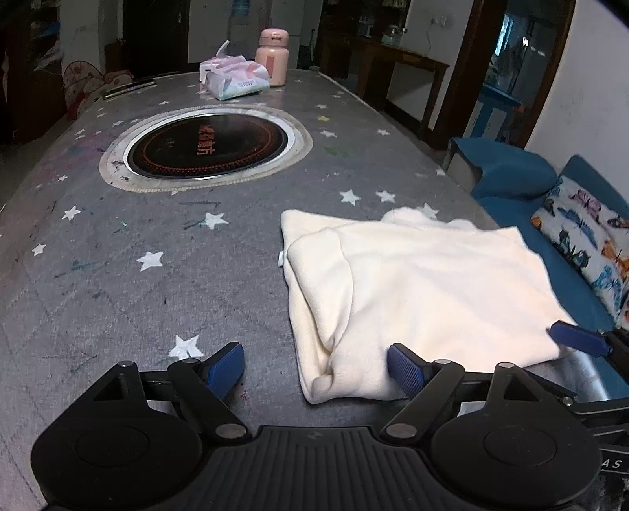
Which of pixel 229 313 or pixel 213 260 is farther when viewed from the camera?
pixel 213 260

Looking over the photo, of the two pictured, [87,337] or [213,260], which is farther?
[213,260]

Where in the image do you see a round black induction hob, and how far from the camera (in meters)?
(208,147), 0.352 meters

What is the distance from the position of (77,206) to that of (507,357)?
0.44 meters

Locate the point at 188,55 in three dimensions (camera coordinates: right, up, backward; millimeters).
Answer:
(-1884, 3261, -3069)

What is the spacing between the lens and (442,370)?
0.10 metres

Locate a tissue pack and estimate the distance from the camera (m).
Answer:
[234, 77], 0.466 m

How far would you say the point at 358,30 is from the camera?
2981 millimetres

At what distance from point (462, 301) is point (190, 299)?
197mm

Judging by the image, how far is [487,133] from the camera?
8.024ft

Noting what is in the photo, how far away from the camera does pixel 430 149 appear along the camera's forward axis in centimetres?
216.5

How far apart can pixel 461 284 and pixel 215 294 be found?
0.618 ft

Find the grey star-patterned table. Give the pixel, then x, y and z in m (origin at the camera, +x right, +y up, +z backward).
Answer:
[157,252], at (-0.132, 0.021, -0.217)

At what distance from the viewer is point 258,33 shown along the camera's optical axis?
3116mm

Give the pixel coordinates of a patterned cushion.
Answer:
[586, 244]

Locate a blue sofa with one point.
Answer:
[534, 245]

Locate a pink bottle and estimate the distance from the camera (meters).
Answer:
[272, 57], 0.525 meters

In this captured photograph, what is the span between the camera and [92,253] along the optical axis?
20.4cm

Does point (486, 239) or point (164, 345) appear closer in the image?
point (164, 345)

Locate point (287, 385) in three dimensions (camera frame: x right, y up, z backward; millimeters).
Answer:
(-17, -64, -166)

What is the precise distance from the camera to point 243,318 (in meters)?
0.19

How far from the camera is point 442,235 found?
0.818 ft

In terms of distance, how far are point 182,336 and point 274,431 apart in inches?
5.41
